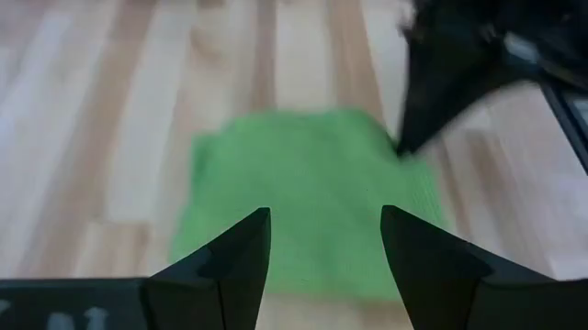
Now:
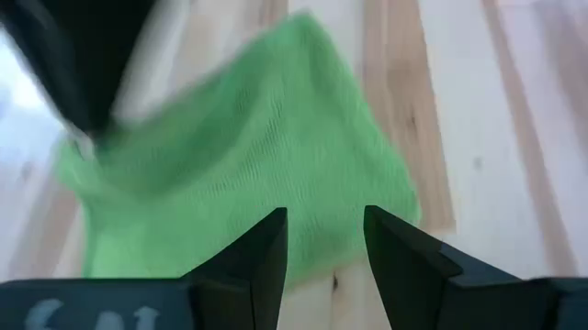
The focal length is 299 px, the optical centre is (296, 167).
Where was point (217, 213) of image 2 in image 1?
hidden
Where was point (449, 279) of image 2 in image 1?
on the gripper
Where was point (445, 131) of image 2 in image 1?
hidden
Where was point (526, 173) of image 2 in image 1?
hidden
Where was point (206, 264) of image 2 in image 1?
on the gripper
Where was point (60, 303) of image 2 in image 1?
on the gripper
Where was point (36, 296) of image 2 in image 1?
on the gripper
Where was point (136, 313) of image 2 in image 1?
on the gripper
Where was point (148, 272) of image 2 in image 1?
out of view
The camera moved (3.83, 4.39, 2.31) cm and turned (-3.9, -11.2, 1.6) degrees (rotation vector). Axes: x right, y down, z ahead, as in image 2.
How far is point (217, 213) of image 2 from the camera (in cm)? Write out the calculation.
Match in image 1: hidden, so can't triangulate
Estimated depth ≈ 16.7 cm
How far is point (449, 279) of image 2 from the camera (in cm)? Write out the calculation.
Match in image 1: it moves with the camera, so can't triangulate
Estimated depth ≈ 5.7 cm
